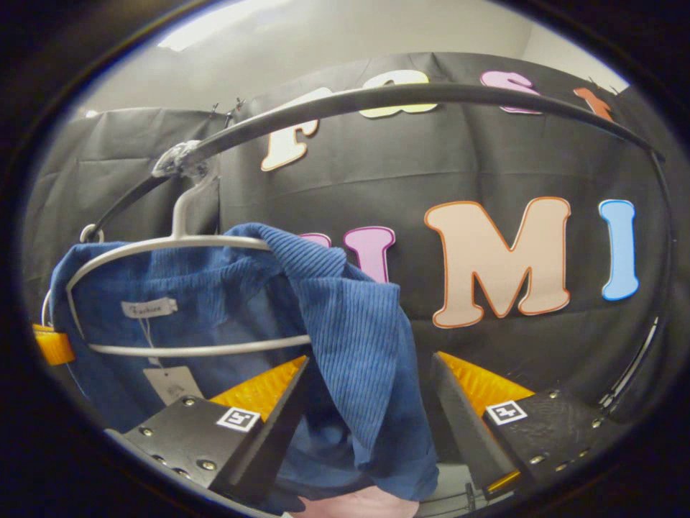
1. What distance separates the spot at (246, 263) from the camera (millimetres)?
approx. 160 mm
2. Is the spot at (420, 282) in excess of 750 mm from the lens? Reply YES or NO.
NO
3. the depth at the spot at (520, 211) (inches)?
approx. 15.2 in
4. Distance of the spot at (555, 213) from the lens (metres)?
approx. 0.343 m
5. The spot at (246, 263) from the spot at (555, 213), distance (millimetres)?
approx. 584 mm
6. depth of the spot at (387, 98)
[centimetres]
approx. 10.5 cm
